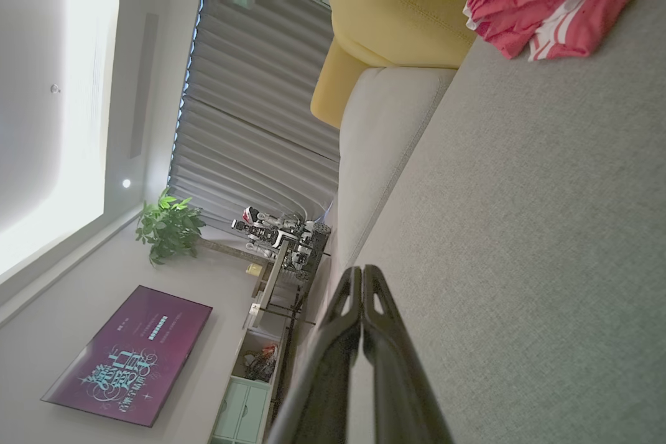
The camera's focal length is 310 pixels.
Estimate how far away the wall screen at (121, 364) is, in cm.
242.0
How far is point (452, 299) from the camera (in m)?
0.245
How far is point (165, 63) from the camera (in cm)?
324.1
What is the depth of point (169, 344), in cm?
251.5
